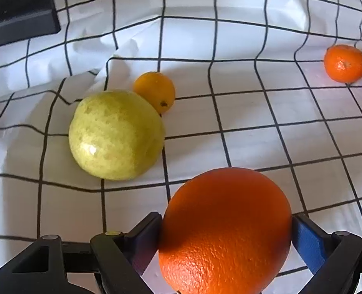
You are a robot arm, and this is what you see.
### depth from camera for the spot at <347, 118>
No need to be exact.
Approximately 23 cm.

### Who's closer to the camera, the spot at <200, 270> or the yellow-green pear at <115, 135>?
The spot at <200, 270>.

### How far from the camera would you say the spot at <305, 31> is? No need to be exact.
Approximately 25 cm.

### In this photo, does the small orange at <154, 90> lie less than 30 cm from the point the shot was taken from? Reply YES or NO.
YES.

